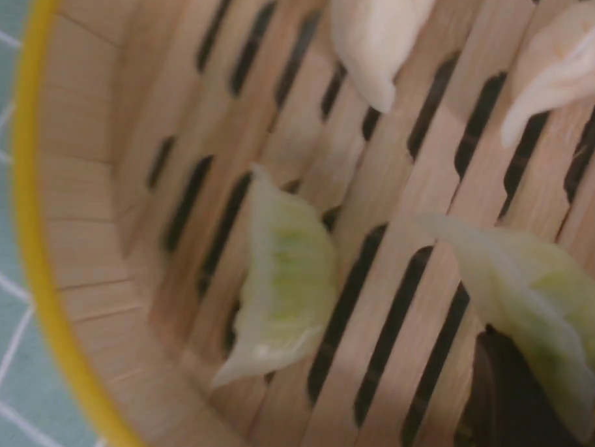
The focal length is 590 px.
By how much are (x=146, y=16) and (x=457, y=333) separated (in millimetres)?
139

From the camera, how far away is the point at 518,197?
16.1 cm

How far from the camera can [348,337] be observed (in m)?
0.17

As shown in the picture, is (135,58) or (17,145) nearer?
(17,145)

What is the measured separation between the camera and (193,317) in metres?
0.18

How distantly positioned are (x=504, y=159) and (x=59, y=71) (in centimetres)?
12.7

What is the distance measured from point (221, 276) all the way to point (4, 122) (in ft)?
0.41

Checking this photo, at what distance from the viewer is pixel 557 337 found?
0.348ft

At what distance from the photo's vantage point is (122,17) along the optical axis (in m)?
0.19

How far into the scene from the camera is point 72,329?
0.496 ft

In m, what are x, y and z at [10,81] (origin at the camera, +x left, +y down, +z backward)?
(0.115, -0.057, -0.245)

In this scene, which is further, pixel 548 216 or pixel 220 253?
pixel 220 253

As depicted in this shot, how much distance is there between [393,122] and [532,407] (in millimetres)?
104

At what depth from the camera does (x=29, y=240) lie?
154 mm

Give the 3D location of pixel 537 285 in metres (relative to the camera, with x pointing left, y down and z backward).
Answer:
(-0.046, 0.012, -0.112)

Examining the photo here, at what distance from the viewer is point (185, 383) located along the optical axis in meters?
0.18

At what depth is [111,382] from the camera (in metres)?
0.15

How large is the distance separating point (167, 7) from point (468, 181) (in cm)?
11.1

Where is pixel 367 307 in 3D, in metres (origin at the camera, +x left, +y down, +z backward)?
(-0.020, 0.024, -0.168)

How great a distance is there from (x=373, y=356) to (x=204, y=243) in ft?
0.20
